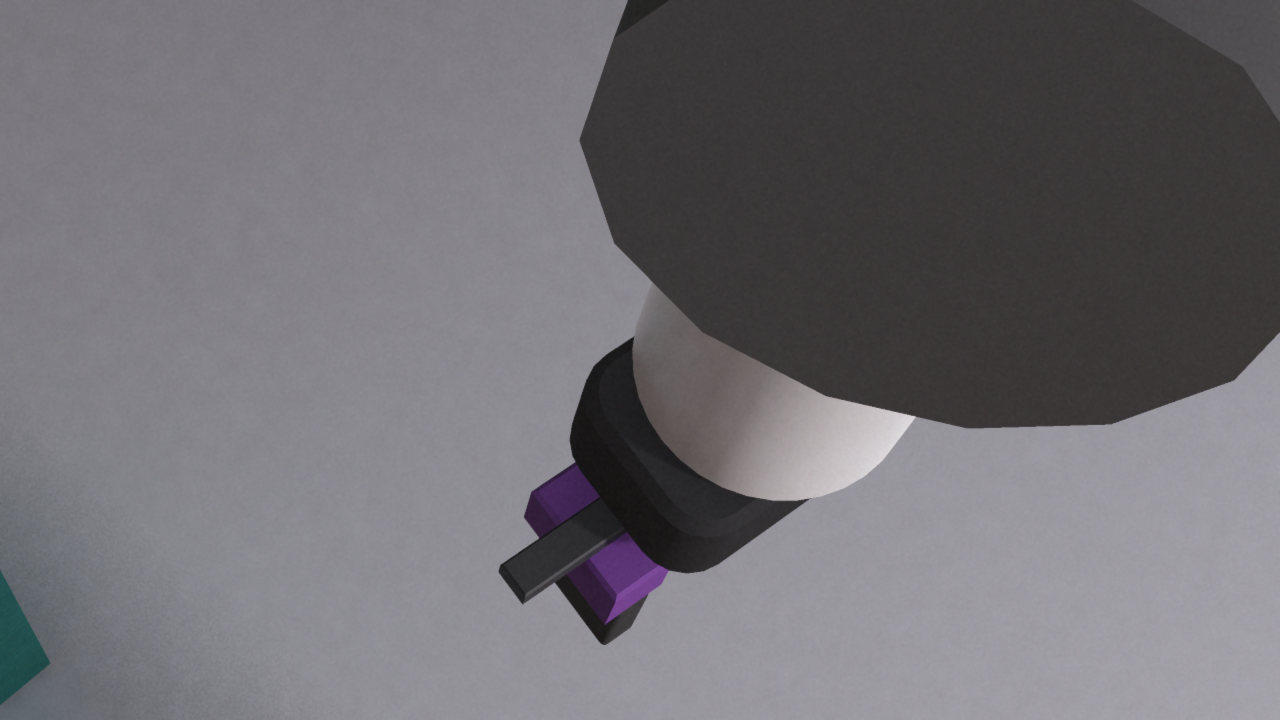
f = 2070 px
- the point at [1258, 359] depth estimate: 6.1 ft
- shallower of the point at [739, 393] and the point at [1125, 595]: The point at [739, 393]
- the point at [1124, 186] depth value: 0.8 ft
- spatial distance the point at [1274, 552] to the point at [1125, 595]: 0.5 ft
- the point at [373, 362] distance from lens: 6.1 ft
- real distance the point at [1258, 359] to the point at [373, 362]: 2.6 ft
